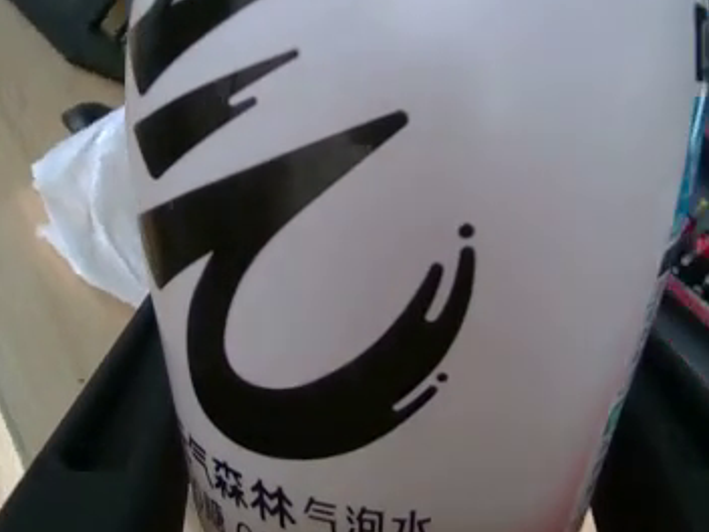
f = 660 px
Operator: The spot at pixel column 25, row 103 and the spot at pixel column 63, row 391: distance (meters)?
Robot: 0.370
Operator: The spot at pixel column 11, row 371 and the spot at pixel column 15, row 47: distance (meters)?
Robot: 0.503
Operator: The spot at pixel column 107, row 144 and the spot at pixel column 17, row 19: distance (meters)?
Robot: 0.439
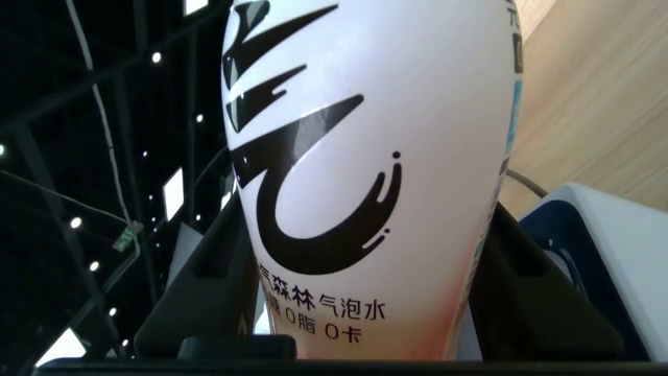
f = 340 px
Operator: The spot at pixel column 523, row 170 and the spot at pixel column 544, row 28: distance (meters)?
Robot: 0.150
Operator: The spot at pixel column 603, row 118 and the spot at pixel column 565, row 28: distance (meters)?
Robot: 0.132
